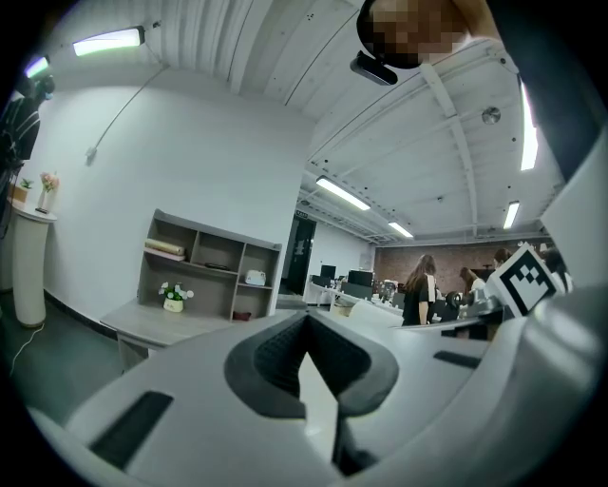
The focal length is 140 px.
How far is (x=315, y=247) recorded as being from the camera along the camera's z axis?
4.34 metres

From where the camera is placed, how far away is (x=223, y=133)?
881 mm

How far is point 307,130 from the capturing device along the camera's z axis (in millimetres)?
1333

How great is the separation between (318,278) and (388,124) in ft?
11.27

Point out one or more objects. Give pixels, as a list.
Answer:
- grey desk (157, 324)

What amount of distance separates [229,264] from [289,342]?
0.97 meters

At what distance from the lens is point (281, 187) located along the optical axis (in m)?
1.14

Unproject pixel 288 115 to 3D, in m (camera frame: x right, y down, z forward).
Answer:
(-0.173, -1.354, 1.211)

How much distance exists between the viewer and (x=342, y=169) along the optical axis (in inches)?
88.31

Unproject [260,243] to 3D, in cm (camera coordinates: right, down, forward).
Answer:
(-31.8, -0.6, 101.2)

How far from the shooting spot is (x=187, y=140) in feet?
2.43

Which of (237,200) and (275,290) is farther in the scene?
(275,290)

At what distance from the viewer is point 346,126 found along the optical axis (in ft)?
4.64

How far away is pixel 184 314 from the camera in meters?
0.67

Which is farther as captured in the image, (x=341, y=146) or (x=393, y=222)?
(x=393, y=222)

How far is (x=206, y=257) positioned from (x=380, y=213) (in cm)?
355.5

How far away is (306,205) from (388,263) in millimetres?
3796

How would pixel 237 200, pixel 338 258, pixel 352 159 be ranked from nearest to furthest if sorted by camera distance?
pixel 237 200 < pixel 352 159 < pixel 338 258
